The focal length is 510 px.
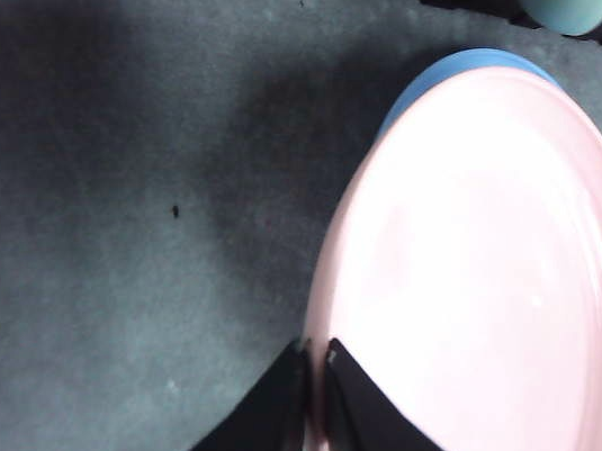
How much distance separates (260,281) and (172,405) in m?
0.065

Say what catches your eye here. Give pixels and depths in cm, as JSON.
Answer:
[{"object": "table", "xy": [116, 244], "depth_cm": 20.8}, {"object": "pink plate", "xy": [486, 301], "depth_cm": 20.0}]

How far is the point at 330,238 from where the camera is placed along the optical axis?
0.411 feet

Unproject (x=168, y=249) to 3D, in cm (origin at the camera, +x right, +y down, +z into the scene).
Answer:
(-5.6, 1.0, 21.8)

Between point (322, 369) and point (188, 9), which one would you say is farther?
point (188, 9)

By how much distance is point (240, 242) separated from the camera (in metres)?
0.234

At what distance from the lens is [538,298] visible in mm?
219

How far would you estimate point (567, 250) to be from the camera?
0.224 meters

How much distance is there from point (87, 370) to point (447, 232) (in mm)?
147

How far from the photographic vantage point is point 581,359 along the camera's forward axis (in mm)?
227

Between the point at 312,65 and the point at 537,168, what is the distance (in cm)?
11.7

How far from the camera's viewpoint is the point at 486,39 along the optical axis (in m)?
0.320

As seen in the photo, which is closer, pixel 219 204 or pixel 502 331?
pixel 502 331

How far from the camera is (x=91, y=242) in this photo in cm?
20.3

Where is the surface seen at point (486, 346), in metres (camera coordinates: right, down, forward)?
(0.073, 0.048, 0.198)

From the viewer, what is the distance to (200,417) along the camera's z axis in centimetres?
22.2

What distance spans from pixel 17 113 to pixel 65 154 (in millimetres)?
21

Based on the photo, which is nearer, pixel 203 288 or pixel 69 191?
pixel 69 191
